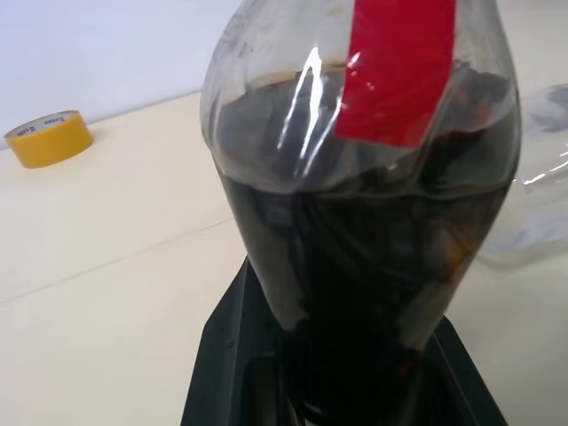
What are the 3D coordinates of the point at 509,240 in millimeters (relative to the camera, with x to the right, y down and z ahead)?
(112, 13, 172)

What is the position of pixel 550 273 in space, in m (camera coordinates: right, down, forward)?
(0.120, 0.027, 0.155)

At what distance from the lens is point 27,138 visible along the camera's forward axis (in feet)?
1.22

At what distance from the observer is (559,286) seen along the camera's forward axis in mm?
149

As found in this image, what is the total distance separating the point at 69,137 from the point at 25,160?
0.172 feet

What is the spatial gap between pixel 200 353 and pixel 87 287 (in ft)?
0.57

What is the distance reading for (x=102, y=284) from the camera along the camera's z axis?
0.664 feet

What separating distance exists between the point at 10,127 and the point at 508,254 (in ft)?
1.90

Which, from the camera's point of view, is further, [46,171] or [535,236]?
[46,171]

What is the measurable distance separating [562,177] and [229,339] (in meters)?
0.22

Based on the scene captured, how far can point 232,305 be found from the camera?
68 mm

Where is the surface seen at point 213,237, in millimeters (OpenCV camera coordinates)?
(-45, 14, 221)

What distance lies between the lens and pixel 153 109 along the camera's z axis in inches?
19.83

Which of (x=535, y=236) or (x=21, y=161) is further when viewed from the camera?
(x=21, y=161)

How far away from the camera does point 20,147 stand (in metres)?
0.38

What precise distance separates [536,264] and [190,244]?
185 millimetres

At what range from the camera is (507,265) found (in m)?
0.16

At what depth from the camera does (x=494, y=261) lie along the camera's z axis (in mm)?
164

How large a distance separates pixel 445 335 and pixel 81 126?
1.506 ft

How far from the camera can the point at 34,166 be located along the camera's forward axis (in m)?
0.39
